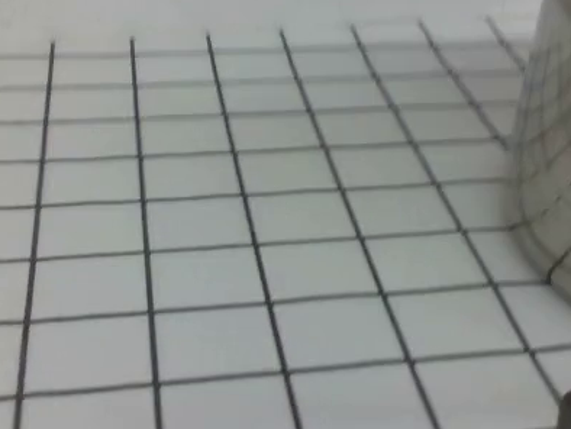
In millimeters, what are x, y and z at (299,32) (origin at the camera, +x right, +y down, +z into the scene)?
(9, -116, 559)

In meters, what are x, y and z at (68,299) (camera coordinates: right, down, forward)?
(-0.086, 0.034, 0.348)

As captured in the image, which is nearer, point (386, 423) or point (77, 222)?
point (386, 423)

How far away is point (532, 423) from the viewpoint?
12.26 inches

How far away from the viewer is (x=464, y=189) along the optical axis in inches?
16.92

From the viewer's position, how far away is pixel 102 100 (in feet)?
1.562

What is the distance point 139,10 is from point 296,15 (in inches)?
3.89

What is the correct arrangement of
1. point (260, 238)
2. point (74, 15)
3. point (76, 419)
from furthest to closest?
point (74, 15), point (260, 238), point (76, 419)

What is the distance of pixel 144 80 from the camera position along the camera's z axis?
1.631 ft

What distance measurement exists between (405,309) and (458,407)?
0.173 ft

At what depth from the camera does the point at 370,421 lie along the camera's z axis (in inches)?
12.11

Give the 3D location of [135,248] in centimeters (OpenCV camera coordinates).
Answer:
(-6.5, 1.5, 37.7)

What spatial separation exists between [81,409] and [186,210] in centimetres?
12.2

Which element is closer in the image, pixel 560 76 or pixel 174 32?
pixel 560 76

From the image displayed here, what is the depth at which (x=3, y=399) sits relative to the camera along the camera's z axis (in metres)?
0.307

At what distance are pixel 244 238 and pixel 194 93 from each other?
134 millimetres

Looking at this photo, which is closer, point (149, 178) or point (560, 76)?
point (560, 76)

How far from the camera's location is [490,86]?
0.520 metres

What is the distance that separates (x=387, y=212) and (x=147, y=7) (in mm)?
218

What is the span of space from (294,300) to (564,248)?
0.364ft

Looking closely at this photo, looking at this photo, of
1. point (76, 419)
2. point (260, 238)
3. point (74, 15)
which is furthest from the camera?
point (74, 15)

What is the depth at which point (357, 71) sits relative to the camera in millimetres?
524

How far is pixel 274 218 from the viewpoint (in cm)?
40.0
